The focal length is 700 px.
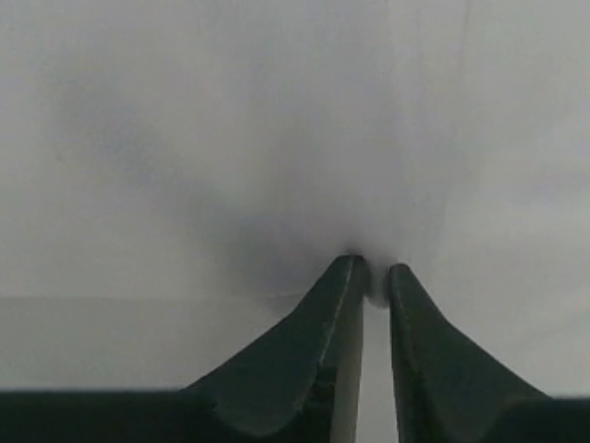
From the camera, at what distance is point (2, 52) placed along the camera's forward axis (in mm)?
132

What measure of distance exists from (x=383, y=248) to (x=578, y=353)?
0.253 ft

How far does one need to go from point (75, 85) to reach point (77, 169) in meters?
0.018

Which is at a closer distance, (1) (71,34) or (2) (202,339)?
(1) (71,34)

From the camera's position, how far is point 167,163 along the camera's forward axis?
149 millimetres

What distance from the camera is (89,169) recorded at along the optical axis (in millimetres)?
147

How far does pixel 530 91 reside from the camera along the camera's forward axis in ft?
0.500

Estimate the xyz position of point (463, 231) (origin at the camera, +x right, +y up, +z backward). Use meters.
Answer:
(0.042, -0.002, -0.170)

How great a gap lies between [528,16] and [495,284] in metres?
0.071

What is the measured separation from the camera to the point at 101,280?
0.161m

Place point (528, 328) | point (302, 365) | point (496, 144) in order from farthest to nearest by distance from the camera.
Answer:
point (528, 328), point (496, 144), point (302, 365)

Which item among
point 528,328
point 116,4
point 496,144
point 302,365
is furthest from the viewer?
point 528,328

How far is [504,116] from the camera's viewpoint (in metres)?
0.155

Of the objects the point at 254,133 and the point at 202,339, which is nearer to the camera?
the point at 254,133

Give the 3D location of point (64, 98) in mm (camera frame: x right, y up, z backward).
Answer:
(-44, 24, -138)

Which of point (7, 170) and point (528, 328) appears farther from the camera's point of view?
point (528, 328)

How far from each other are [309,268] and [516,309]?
2.41 inches

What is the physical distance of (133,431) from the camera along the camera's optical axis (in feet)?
0.112

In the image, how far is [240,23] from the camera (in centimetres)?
13.5

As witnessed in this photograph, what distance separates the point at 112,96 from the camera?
0.140 metres

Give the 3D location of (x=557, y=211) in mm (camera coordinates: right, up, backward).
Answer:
(67, 2, -172)

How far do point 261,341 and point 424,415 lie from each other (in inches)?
1.29

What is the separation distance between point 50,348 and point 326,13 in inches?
3.93
